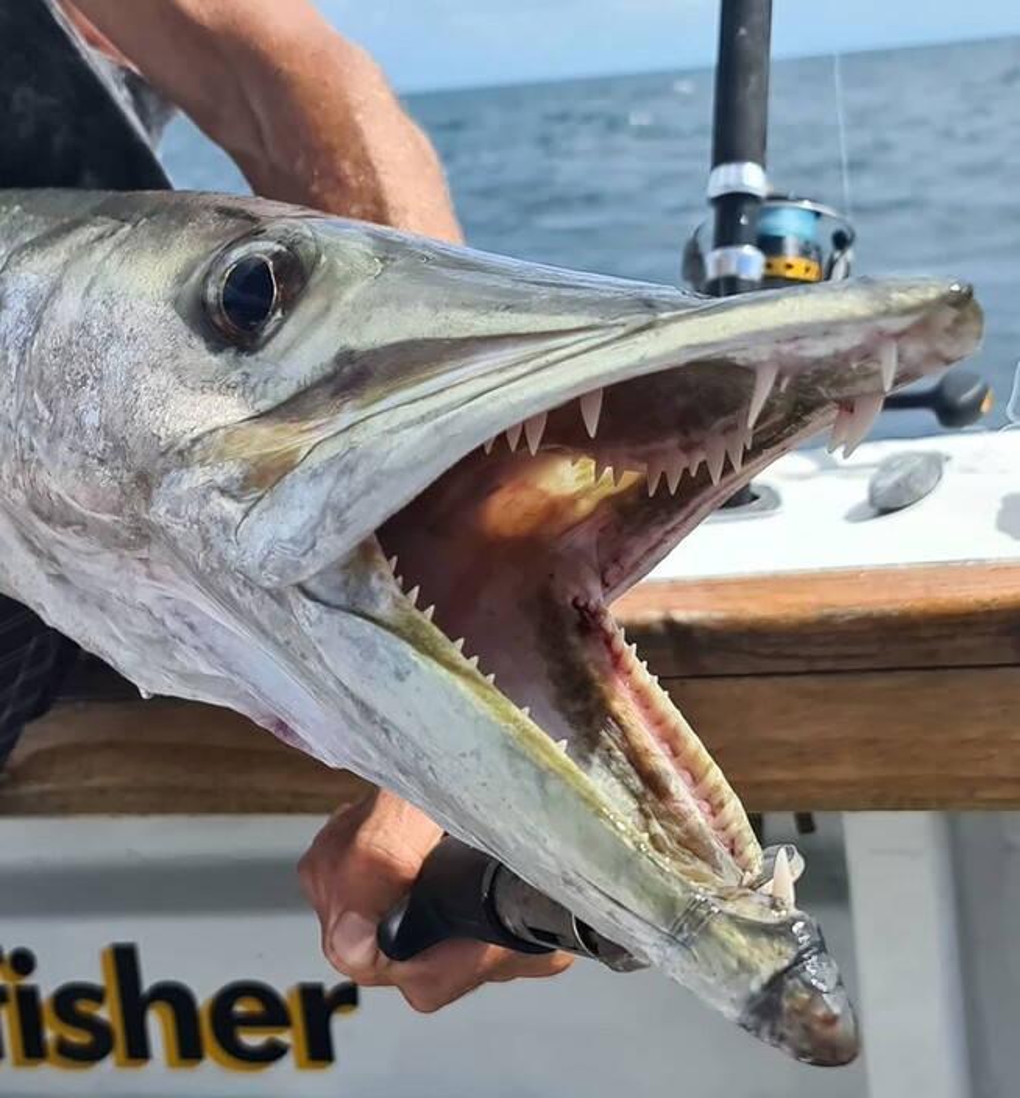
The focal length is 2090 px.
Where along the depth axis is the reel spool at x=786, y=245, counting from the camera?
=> 101.6 cm
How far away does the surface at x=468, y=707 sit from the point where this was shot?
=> 45.2 cm
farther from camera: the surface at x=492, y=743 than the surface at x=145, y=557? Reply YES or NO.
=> NO
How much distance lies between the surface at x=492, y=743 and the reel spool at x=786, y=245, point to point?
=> 61.3 cm
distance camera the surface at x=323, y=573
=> 47.2 cm
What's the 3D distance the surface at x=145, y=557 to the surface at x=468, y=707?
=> 11.9 cm
